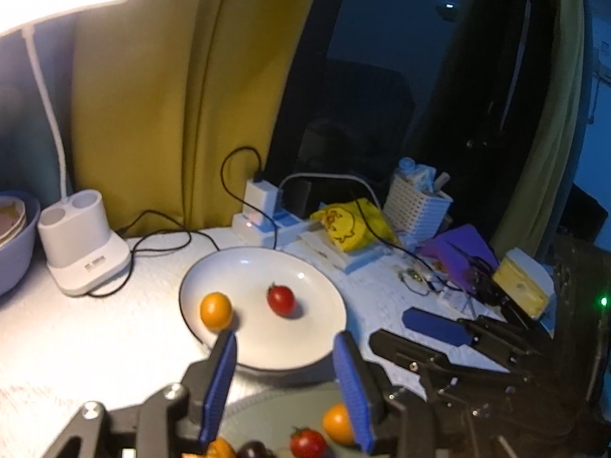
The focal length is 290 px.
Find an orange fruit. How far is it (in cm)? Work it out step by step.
Pixel: (216, 310)
Edges: (200, 311), (233, 311)
Apparent span = 233 - 200 = 33 px
Real span: about 3.2 cm
Depth = focal length * real span / apparent span = 290 * 3.2 / 33 = 28.1 cm
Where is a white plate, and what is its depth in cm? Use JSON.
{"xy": [273, 342], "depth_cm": 28.1}
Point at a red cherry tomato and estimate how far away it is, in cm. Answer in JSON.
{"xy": [307, 442], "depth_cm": 18.1}
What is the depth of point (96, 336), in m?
0.230
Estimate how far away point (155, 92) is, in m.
0.240
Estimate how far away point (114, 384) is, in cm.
20.1
